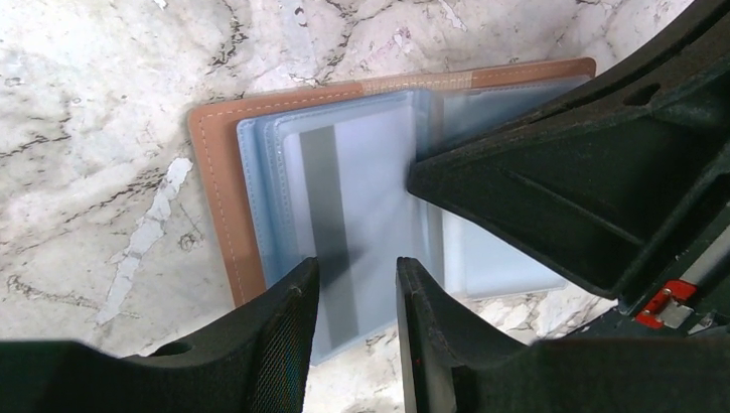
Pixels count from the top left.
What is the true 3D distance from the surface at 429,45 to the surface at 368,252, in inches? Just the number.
3.2
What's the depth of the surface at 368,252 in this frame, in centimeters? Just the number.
16.7
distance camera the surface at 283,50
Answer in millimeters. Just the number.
141
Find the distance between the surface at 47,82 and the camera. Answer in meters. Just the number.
0.120
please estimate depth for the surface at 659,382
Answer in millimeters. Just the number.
31
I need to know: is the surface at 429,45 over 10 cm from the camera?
Yep
